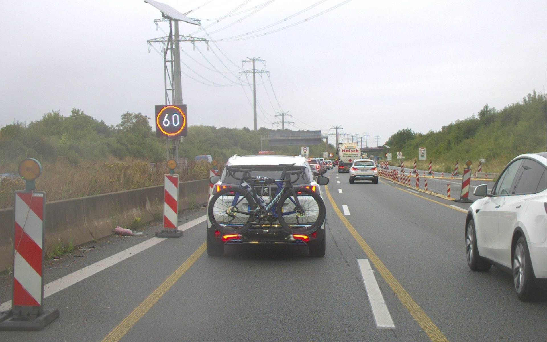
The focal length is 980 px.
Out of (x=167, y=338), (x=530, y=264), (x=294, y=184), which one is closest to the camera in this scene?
(x=167, y=338)

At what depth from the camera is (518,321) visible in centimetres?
939

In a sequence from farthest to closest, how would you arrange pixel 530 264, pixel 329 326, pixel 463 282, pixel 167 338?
pixel 463 282 > pixel 530 264 > pixel 329 326 > pixel 167 338

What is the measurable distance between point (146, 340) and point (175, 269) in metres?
5.31

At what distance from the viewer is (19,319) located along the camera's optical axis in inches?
342

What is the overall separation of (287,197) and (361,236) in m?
5.99

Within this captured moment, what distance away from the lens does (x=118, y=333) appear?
8.48 metres

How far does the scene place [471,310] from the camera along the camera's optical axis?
984cm

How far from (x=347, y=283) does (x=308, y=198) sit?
256 centimetres

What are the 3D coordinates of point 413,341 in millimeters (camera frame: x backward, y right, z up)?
(-8260, 1200, -1463)

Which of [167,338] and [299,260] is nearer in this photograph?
[167,338]

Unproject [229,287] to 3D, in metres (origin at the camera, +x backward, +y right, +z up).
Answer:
(-11.51, -0.49, -1.40)

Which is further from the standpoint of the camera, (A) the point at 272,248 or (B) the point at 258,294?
(A) the point at 272,248

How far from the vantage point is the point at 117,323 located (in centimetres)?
895

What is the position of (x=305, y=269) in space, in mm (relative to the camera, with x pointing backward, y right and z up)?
(-13367, 467, -1388)

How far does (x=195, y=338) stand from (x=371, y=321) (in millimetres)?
1848

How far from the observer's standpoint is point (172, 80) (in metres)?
34.7

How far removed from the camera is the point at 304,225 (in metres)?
14.1

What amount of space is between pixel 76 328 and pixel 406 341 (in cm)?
291

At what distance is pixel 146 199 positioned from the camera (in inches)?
862

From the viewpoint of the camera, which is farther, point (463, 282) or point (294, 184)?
point (294, 184)

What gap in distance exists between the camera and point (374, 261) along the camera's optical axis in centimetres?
1448

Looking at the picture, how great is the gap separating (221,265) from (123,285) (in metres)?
2.31
